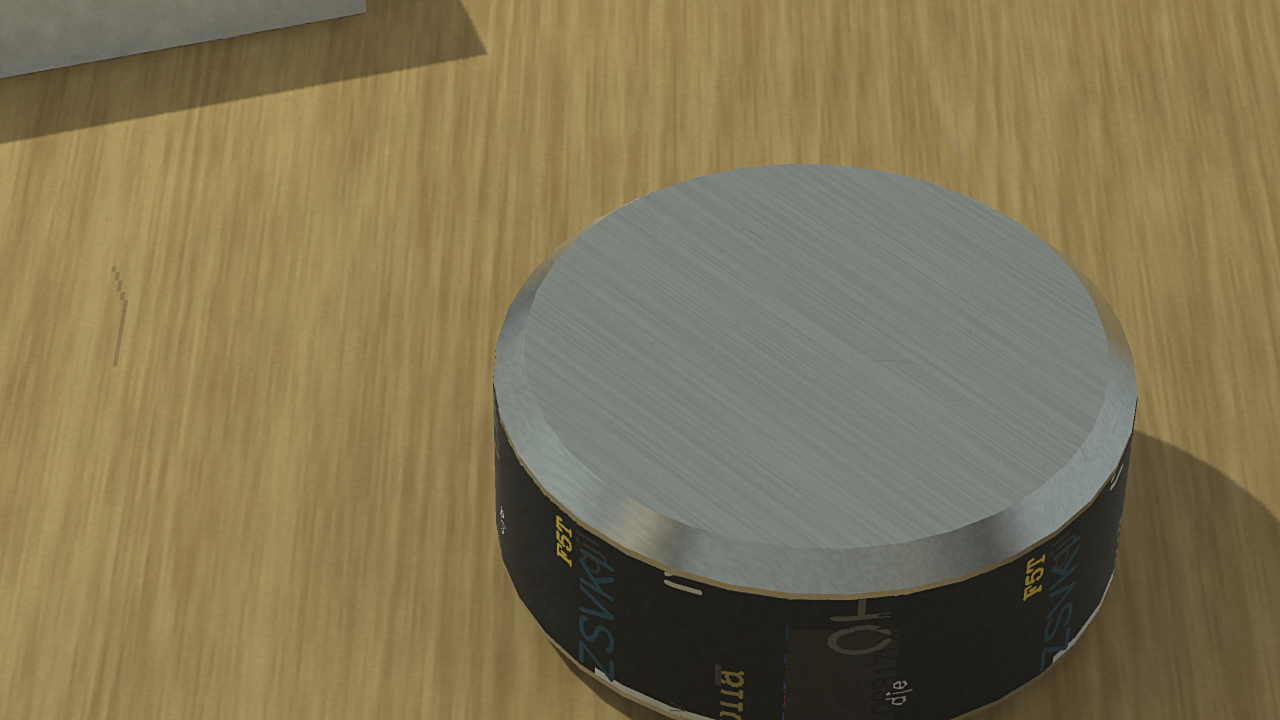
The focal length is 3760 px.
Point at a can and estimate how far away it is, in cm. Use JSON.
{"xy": [811, 448], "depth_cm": 48.0}
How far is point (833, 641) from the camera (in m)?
0.471
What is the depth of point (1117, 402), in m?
0.489
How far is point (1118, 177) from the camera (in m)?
0.578
